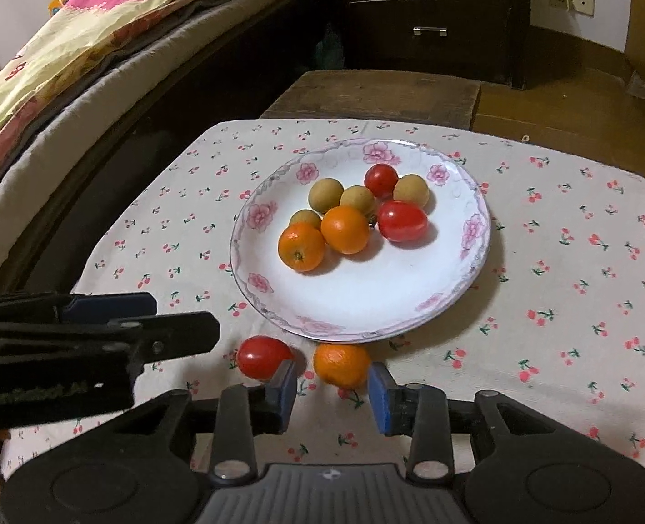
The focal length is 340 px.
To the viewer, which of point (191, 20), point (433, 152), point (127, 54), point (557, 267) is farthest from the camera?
point (191, 20)

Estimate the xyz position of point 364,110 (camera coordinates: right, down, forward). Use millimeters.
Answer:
(50, -188, 388)

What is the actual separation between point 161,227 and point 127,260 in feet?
0.166

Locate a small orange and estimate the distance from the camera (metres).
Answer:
(342, 365), 0.180 metres

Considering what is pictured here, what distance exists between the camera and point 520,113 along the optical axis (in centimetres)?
71.7

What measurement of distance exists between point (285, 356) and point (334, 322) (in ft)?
0.124

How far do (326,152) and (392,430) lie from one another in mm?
246

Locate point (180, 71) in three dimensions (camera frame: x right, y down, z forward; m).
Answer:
(-0.224, -0.308, 0.444)

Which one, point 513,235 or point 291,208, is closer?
point 513,235

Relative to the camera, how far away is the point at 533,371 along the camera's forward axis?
171mm

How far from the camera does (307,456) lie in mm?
180

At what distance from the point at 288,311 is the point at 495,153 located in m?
0.234

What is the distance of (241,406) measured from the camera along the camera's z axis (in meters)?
0.082

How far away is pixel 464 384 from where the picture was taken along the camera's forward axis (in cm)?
18.0

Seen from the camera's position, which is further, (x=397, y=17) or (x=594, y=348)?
(x=397, y=17)

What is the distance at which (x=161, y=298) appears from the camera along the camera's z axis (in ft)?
0.908

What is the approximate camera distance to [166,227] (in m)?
0.333

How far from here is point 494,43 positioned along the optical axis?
0.703 metres

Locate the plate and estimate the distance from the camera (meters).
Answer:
[373, 302], 0.221 meters
